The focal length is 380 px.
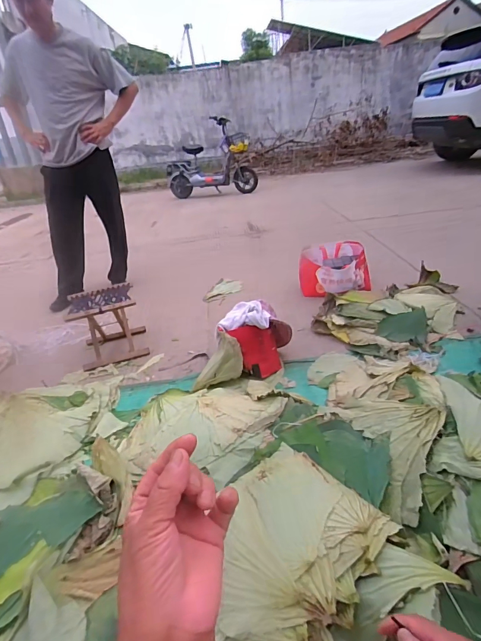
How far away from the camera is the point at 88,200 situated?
2.285m

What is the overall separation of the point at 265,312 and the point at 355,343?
0.466 m

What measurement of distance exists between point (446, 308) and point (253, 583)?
148.4 centimetres

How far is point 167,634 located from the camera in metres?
0.220

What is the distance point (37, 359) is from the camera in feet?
6.196

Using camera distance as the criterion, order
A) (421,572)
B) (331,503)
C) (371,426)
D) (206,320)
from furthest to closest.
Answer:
(206,320) > (371,426) > (331,503) > (421,572)

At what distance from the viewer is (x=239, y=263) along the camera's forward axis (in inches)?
99.07

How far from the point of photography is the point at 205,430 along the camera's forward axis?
3.837ft

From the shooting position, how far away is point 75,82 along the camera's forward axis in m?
1.901

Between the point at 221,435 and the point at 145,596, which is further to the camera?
the point at 221,435

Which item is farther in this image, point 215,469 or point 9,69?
point 9,69

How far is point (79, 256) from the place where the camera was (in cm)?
238.5

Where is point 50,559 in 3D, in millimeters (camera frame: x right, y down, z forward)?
(-420, 529, 830)

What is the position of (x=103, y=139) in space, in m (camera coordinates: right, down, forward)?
(-0.751, -0.991, 2.050)

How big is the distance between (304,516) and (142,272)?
1.966 metres

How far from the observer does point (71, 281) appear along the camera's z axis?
2.407 metres

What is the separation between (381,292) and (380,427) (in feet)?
2.998

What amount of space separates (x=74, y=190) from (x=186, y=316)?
100.9cm

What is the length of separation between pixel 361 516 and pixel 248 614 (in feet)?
0.953

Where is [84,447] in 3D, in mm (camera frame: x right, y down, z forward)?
(-521, 424, 1249)

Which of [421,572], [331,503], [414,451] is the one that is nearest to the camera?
[421,572]

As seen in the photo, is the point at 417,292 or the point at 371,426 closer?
the point at 371,426

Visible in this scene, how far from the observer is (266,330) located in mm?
1522
